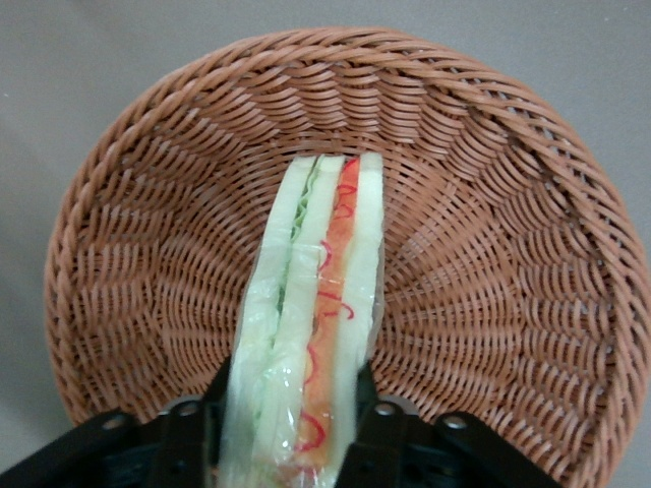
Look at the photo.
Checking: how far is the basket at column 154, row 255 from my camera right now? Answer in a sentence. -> The range from the camera to the basket at column 154, row 255 is 23.5 cm.
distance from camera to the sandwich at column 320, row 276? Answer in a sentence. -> Along the camera's viewing axis, the sandwich at column 320, row 276 is 15.7 cm out.
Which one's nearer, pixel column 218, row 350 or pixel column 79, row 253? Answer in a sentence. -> Checking pixel column 218, row 350 against pixel column 79, row 253, the one with less depth is pixel column 79, row 253.
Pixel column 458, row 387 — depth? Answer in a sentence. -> The range from the camera to pixel column 458, row 387 is 22.6 cm.
